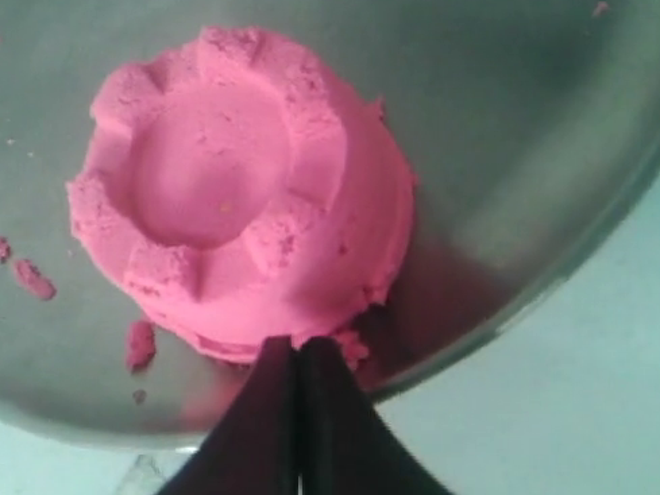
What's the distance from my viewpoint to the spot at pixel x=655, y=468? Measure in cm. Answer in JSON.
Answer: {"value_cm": 12.4}
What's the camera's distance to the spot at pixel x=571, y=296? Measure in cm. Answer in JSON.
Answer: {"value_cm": 13.7}
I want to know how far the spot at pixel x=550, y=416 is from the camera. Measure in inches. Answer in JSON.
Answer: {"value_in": 5.2}
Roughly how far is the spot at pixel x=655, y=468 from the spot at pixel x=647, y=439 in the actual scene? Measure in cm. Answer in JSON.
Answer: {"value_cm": 0.5}
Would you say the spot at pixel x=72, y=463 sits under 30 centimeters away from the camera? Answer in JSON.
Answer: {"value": true}
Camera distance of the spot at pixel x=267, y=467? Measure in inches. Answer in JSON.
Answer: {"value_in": 3.0}
